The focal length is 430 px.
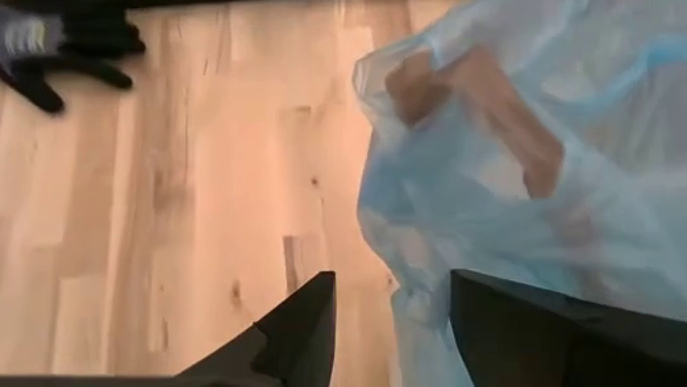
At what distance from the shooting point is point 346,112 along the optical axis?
505 mm

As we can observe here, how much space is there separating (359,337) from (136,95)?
14.92 inches

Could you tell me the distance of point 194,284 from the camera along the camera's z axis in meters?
0.421

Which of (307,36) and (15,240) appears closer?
(15,240)

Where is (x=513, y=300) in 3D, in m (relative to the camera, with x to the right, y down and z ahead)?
(0.031, 0.020, 0.077)

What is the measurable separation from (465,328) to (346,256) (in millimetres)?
345

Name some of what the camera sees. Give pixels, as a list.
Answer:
- light blue liner bag [561, 171]

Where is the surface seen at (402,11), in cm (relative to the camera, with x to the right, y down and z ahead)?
(7.7, -24.0, 56.9)

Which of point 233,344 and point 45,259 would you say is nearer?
point 233,344

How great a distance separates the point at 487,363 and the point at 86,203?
47.9 cm

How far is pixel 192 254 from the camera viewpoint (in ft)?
1.421

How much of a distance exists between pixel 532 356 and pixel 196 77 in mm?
527

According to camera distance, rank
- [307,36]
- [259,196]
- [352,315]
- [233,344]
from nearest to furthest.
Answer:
[233,344], [352,315], [259,196], [307,36]

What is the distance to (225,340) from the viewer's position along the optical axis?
40.0cm

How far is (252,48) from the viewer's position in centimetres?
54.1

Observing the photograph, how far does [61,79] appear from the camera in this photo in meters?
0.516

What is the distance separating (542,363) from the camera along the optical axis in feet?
0.210

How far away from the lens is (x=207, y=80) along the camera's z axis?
520 mm
